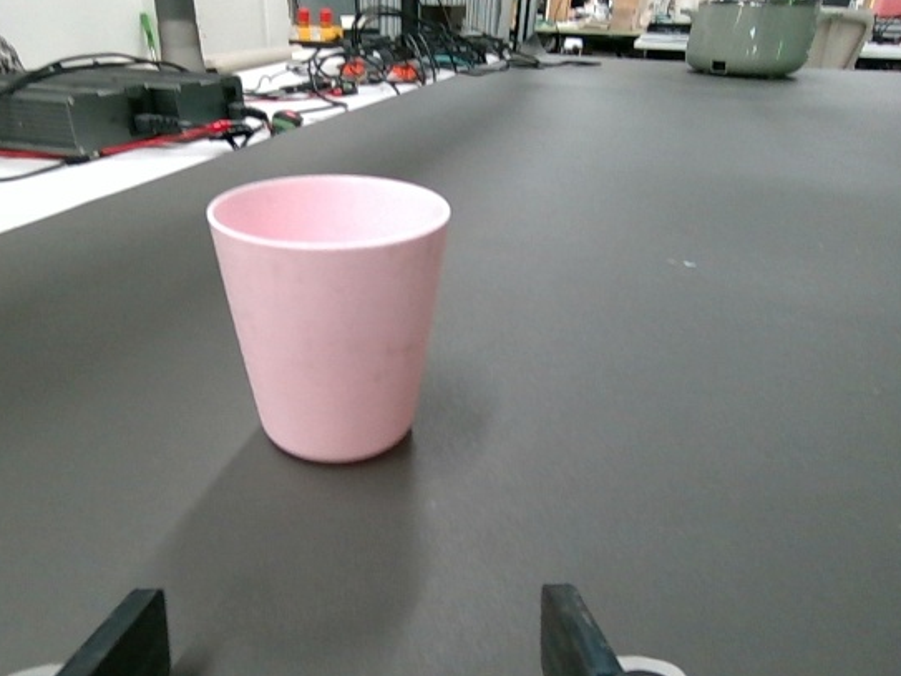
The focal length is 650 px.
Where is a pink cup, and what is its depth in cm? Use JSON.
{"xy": [329, 259], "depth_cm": 17.5}
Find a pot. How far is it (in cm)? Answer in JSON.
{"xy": [752, 30], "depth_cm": 128.8}
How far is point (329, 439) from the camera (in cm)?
21.8
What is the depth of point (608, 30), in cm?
287.1
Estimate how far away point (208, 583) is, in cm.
17.9
